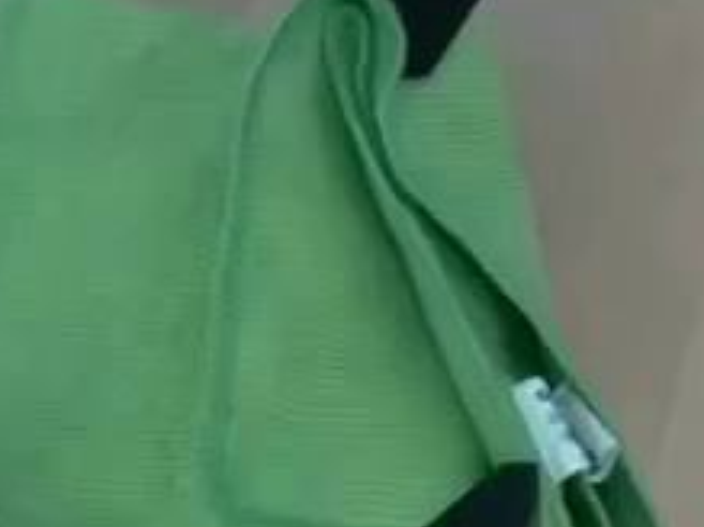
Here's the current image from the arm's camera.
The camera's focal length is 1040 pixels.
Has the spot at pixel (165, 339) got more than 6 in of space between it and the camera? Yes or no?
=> Yes.
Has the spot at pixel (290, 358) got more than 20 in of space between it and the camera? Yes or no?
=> No.
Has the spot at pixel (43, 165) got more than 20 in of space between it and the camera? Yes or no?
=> No.
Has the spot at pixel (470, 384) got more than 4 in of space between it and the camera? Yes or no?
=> Yes.
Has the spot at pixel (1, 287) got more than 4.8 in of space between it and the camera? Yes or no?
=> Yes.
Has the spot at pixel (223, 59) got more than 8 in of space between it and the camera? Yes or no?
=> Yes.
